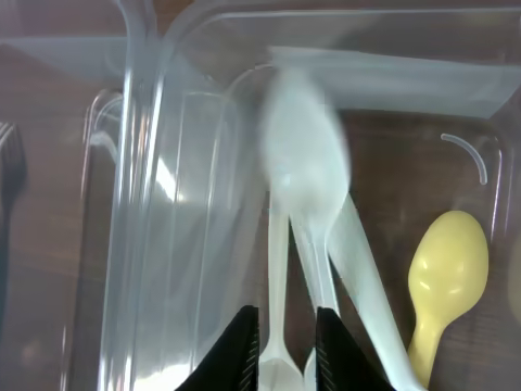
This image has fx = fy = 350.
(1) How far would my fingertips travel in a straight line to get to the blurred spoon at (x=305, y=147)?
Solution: 4.0 in
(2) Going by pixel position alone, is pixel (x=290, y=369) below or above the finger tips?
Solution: below
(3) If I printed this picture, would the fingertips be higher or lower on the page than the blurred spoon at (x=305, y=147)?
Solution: lower
